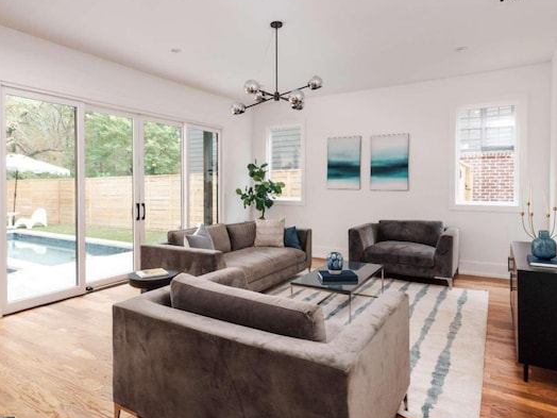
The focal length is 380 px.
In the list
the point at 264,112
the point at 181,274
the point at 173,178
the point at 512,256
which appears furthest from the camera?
the point at 264,112

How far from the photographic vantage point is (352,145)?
5987 millimetres

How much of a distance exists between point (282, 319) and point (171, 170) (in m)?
4.39

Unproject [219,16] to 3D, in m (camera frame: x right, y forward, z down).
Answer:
(-0.52, 3.37, -1.71)

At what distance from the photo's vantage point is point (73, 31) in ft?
12.1

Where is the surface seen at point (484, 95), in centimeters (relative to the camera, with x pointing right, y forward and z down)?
(275, 496, -152)

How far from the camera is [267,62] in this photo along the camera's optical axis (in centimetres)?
455

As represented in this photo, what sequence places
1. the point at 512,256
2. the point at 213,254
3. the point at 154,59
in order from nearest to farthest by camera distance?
the point at 512,256
the point at 213,254
the point at 154,59

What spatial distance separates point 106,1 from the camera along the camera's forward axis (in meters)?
3.10

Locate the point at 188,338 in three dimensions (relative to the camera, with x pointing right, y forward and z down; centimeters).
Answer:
(-38, 160, 55)

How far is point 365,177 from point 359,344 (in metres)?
4.75

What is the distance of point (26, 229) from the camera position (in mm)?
3939

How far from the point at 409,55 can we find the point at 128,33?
120 inches

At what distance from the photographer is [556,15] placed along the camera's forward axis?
3.30 m

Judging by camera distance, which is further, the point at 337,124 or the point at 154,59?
the point at 337,124

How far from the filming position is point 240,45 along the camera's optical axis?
13.2 feet

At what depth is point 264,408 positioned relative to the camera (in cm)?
141

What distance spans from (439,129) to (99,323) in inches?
191

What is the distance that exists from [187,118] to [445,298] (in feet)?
13.9

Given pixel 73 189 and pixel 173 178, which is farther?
pixel 173 178

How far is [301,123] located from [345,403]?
566 centimetres

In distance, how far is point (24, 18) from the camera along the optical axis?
341 cm
